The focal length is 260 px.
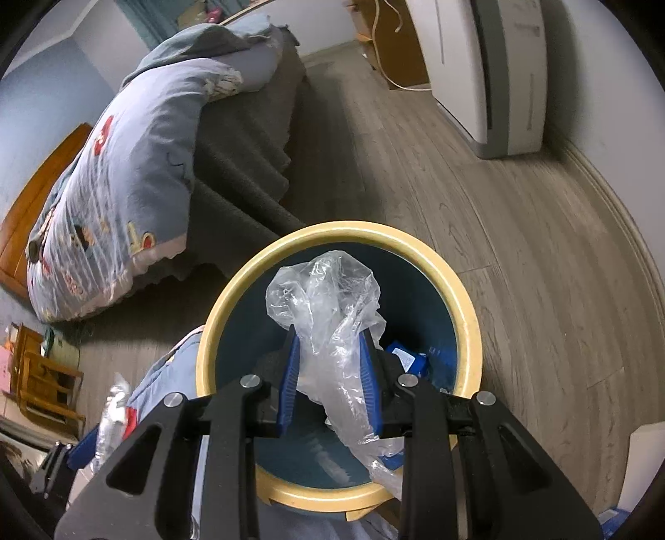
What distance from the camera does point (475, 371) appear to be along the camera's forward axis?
0.458 ft

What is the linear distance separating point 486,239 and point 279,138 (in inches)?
22.59

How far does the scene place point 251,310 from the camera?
0.910ft

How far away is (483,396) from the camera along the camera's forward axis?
64mm

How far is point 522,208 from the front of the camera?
0.447 m

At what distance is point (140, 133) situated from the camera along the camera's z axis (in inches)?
7.68

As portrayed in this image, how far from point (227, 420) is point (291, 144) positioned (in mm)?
1060

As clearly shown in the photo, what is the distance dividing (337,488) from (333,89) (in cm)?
157.8

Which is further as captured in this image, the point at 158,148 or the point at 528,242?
the point at 528,242

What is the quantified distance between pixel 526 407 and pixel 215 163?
627mm

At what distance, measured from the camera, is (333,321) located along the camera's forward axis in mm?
115

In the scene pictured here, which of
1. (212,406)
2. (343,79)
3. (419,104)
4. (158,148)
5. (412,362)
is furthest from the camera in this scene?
(343,79)

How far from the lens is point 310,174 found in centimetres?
77.7

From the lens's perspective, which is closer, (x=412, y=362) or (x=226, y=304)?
(x=226, y=304)

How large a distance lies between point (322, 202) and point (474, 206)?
1.298 ft

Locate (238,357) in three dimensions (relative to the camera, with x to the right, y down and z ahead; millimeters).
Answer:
(-102, 96, 264)

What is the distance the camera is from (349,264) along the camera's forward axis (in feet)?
0.422

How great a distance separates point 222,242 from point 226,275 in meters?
0.076

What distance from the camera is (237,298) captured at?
264 mm

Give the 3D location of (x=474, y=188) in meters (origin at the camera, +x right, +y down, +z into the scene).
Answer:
(0.351, -0.202, 0.523)

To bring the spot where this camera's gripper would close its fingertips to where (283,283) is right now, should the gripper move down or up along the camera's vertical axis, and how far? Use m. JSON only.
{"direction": "up", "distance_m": 0.030}

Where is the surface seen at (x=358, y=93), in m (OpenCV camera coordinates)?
(0.146, -0.875, 1.024)

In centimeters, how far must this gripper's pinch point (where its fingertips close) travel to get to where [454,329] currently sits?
10.1

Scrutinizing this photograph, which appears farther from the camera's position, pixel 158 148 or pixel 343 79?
pixel 343 79

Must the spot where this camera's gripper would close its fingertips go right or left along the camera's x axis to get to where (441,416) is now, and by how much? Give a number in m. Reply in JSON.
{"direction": "right", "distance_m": 0.030}

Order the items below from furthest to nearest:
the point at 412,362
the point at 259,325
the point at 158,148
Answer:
the point at 412,362 → the point at 259,325 → the point at 158,148

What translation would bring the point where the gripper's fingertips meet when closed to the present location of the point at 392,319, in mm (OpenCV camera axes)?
(88, 30, 216)
